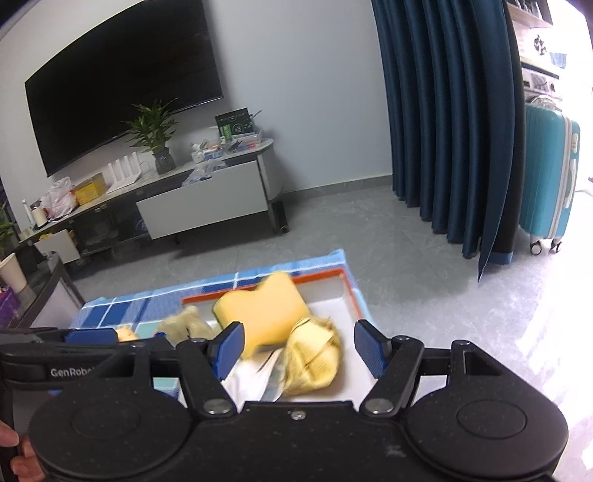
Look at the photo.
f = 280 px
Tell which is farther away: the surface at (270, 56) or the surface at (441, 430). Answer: the surface at (270, 56)
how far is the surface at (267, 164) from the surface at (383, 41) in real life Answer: 89.9cm
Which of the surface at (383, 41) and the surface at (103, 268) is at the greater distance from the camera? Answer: the surface at (103, 268)
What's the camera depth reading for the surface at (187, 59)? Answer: 107.7cm
